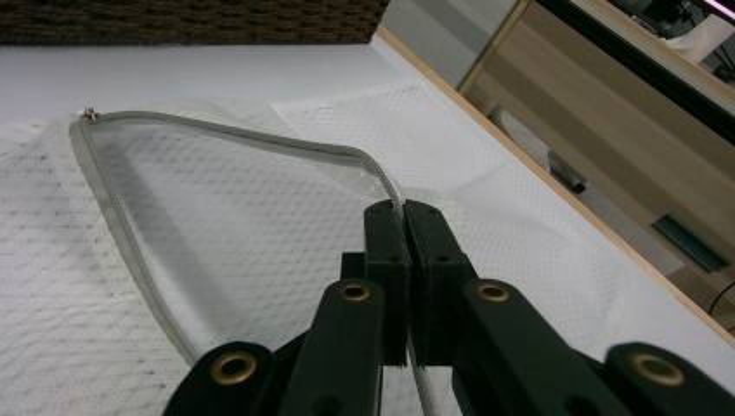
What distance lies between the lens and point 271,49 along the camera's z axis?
1.028 ft

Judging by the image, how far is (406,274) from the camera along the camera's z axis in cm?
7.9

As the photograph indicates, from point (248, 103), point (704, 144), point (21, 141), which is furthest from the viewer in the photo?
point (704, 144)

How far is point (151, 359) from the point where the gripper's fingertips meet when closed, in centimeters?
9.5

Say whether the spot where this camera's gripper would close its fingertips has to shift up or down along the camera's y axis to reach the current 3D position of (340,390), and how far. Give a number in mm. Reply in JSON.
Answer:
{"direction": "down", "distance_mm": 17}

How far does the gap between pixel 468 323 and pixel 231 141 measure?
179mm

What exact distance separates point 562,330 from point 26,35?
0.350 metres

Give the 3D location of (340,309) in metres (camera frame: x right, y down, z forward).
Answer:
(-0.004, 0.017, 0.065)

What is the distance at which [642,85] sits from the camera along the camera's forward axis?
1.120 m

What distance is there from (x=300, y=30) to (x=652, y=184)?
128.2cm

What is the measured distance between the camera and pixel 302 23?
323 millimetres

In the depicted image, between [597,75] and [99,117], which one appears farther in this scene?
[597,75]

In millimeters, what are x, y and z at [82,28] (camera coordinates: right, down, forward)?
(-160, -101, 211)

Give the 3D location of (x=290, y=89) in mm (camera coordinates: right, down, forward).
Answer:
(-58, -90, 287)

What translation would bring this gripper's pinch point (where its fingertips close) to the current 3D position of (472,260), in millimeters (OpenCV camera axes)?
(60, 28, 134)

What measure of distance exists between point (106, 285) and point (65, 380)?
3.5 centimetres

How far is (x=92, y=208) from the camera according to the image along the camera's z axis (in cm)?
15.5

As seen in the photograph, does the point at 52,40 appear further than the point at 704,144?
No

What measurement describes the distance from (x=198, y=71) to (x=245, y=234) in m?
0.136

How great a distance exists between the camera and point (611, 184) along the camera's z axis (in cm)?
125.5

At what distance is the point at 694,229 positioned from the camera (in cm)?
113.8

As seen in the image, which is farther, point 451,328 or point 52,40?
point 52,40

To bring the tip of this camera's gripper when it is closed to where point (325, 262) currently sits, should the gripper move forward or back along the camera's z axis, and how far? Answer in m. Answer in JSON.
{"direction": "forward", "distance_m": 0.076}

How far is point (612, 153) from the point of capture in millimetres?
1224

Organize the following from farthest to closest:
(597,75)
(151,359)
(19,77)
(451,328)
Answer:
(597,75) → (19,77) → (151,359) → (451,328)

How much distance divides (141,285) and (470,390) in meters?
0.132

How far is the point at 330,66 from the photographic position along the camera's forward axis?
0.339 m
